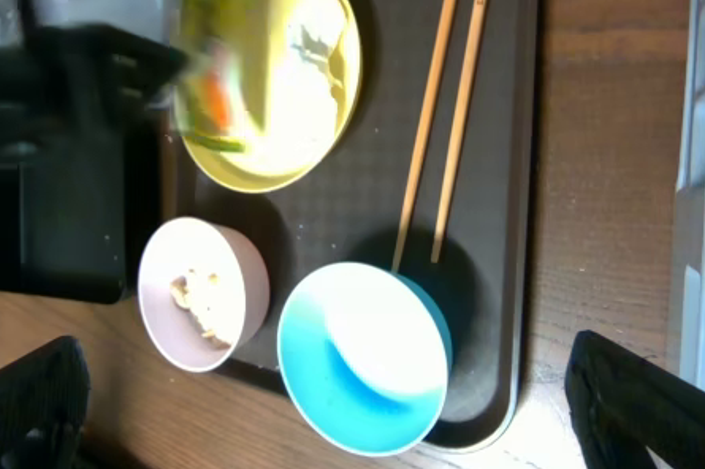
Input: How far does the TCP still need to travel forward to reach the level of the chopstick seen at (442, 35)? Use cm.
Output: 28cm.
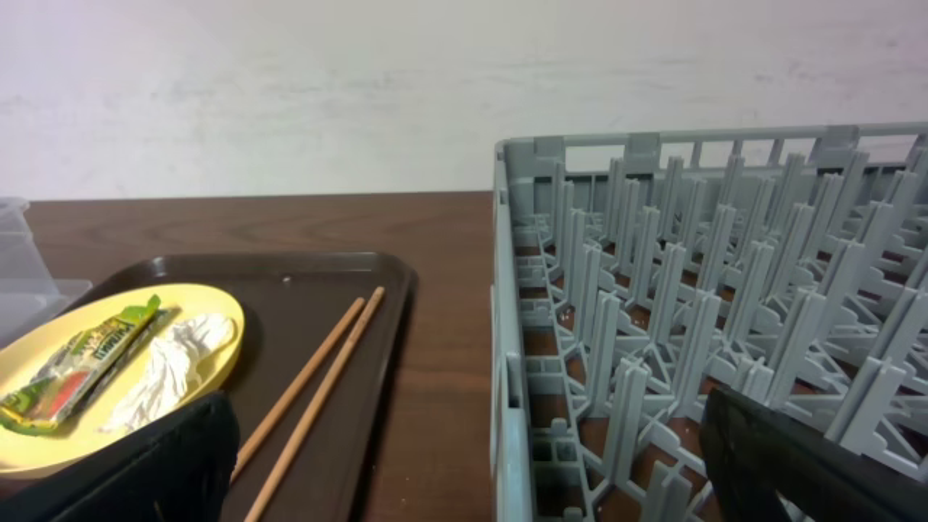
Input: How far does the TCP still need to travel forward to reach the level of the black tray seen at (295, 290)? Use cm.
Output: 31cm.
